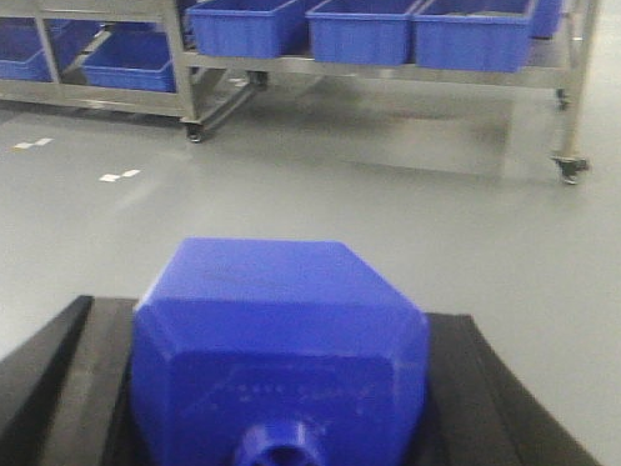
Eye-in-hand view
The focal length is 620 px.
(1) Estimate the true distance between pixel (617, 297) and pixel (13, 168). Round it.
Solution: 86 inches.
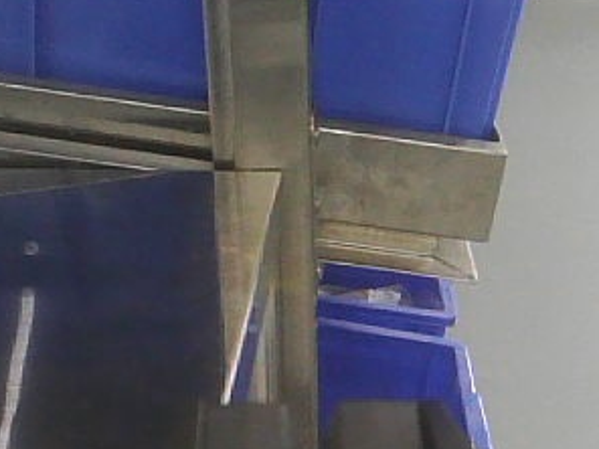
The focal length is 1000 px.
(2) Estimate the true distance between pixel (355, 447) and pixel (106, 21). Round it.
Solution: 24 inches.
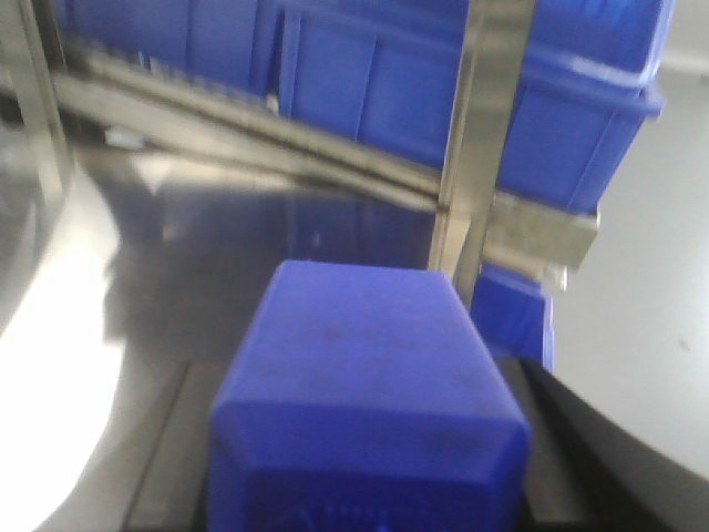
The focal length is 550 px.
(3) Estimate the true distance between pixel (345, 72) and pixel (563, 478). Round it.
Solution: 26 inches.
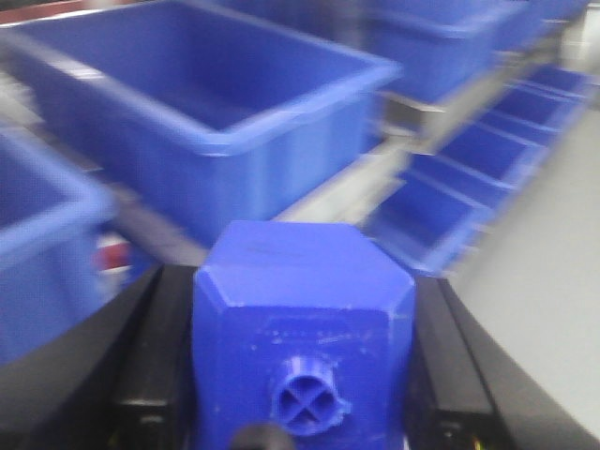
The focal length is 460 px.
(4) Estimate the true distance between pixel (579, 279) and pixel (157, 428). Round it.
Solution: 70 inches.
